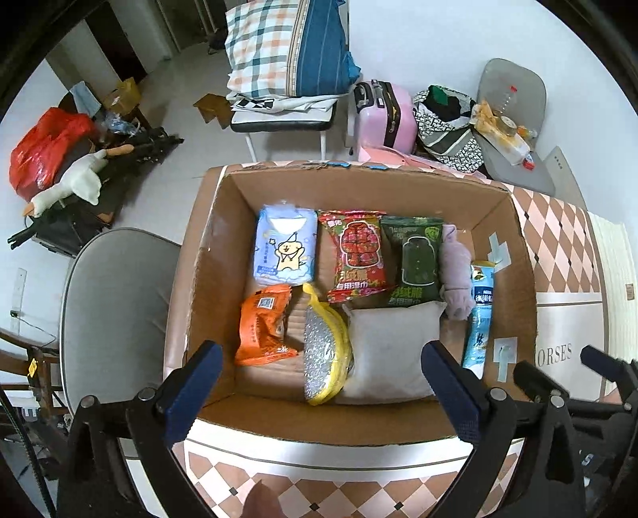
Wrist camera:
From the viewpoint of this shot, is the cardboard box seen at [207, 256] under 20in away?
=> Yes
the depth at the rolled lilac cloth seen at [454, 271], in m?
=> 0.252
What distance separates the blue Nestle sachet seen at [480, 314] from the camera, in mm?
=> 236
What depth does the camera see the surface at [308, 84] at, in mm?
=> 718
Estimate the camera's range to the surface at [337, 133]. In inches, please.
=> 48.3
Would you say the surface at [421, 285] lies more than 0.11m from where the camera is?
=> Yes
